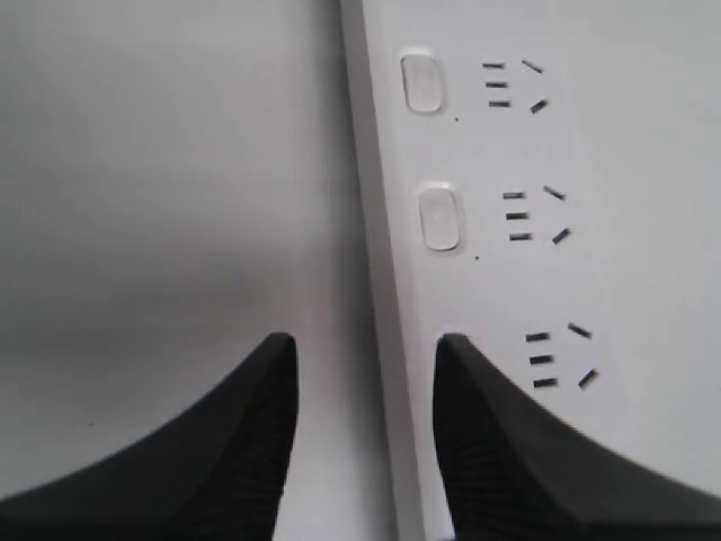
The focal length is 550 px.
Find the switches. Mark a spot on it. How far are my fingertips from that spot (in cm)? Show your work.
Where the fingertips would meet: at (366, 403), depth ≈ 12.0 cm
Switches: at (438, 218), depth ≈ 16.0 cm
Ahead = object depth − fingertip depth = 16.0 − 12.0 = 4.0 cm
Right of the fingertips ≈ 2.1 cm
Down from the fingertips ≈ -4.2 cm
Straight-line distance = √(ahead² + right² + down²) = √(4.0² + 2.1² + (-4.2)²) = 6.2 cm
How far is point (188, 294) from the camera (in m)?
0.164
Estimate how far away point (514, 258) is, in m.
0.163
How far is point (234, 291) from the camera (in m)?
0.168
